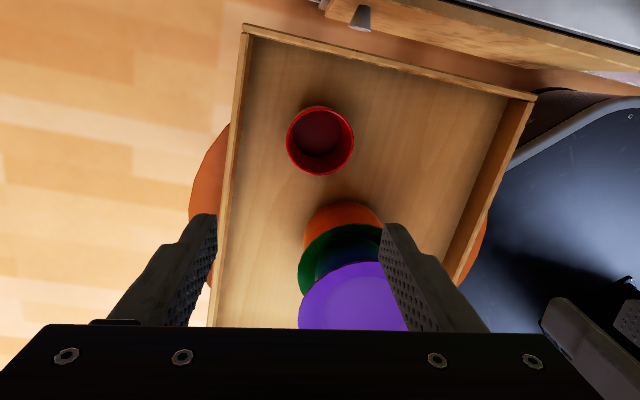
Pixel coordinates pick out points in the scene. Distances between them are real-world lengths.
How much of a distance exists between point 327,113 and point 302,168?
0.058 m

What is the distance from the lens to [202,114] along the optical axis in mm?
706

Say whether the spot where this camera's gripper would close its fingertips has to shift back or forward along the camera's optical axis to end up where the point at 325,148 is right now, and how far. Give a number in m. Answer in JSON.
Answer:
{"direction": "forward", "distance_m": 0.143}

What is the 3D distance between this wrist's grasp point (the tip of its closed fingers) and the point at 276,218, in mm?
172

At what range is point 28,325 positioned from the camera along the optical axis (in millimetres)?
875

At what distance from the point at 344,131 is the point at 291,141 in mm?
46

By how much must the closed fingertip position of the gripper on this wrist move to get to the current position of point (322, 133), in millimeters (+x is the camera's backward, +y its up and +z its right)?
(-138, 77, 11)

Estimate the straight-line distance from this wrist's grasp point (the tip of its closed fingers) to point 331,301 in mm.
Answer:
92

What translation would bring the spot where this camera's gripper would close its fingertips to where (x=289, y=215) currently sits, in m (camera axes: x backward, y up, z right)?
(-0.169, 0.003, -0.021)

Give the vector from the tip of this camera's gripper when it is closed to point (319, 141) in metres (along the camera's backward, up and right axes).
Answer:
(-0.141, 0.070, 0.009)

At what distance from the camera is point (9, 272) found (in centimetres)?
81.3

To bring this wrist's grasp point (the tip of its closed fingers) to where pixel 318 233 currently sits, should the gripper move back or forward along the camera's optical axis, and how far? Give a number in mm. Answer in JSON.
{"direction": "forward", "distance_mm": 121}

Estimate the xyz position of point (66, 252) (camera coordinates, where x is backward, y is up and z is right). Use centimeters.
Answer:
(-80.4, -12.5, -60.3)

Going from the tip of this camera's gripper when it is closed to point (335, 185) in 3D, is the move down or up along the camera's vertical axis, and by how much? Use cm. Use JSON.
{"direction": "up", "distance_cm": 3.2}

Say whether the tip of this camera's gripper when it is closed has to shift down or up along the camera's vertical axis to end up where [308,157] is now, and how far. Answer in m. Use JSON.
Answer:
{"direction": "up", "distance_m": 0.056}

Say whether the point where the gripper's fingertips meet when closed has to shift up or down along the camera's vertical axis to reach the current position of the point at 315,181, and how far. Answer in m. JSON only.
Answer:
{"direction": "up", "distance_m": 0.035}

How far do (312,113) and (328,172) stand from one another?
0.188 ft

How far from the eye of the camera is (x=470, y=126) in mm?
310

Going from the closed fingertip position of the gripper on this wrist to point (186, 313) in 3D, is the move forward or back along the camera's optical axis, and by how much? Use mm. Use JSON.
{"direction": "back", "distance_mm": 50}

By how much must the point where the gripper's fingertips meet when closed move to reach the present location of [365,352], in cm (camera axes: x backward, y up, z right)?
(9.3, -1.4, 1.9)
